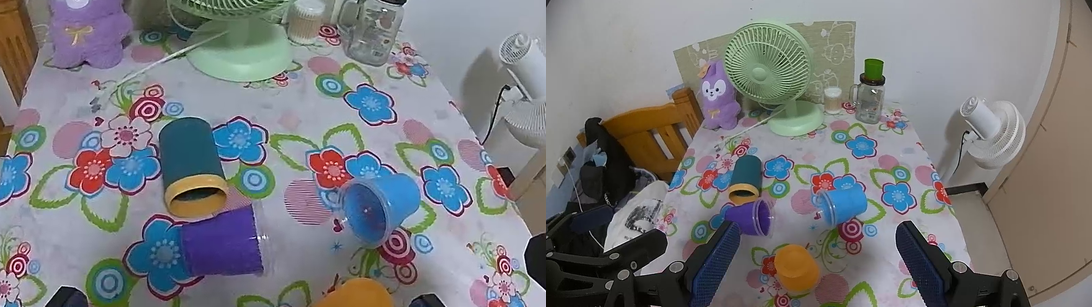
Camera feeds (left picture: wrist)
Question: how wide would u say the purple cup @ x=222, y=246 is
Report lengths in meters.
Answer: It measures about 0.071 meters.

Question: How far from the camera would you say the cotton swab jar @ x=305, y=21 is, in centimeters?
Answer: Somewhere near 60.6 centimeters.

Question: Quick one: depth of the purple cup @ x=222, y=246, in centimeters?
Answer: Depth: 34.2 centimeters.

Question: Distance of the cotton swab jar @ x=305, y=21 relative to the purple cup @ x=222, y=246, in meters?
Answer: Roughly 0.442 meters in a straight line.

